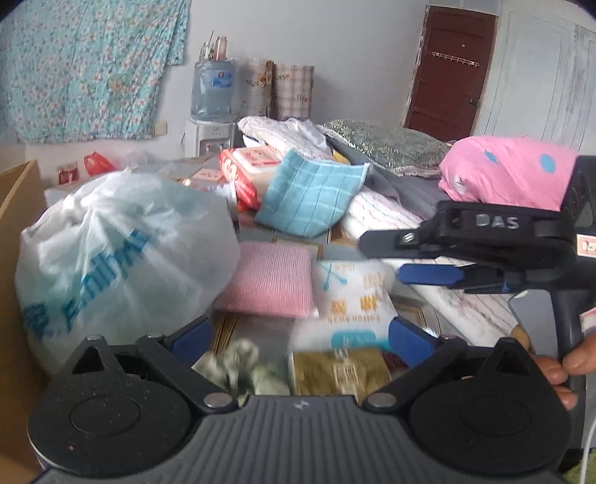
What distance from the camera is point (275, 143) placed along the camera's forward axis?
497mm

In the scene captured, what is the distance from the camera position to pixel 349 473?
40 mm

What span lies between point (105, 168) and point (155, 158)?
0.361 m

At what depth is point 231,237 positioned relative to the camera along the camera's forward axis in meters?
0.250

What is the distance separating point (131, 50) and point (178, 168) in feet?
4.342

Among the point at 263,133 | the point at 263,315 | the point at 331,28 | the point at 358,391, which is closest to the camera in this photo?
the point at 358,391

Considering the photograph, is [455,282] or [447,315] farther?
[447,315]

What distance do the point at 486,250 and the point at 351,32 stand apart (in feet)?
7.792

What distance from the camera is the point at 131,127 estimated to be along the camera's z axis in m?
1.317

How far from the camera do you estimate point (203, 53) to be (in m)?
1.217

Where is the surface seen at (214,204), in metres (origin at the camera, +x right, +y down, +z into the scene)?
(-0.079, -0.047, 0.244)

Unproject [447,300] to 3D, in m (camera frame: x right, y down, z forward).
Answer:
(0.158, 0.048, 0.270)

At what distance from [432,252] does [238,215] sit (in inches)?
11.80

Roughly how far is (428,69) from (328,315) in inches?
116.03

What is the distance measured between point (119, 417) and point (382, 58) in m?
2.738

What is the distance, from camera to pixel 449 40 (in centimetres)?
180.8

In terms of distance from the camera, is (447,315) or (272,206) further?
(272,206)

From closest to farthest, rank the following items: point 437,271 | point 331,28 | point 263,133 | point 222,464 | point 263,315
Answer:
point 222,464
point 437,271
point 263,315
point 263,133
point 331,28

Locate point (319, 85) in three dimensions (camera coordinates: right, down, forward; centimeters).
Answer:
(14.0, -129.4, 183.0)

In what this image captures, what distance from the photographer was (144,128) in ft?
4.493

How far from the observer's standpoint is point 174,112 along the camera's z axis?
4.711ft

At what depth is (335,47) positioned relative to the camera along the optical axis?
1694mm
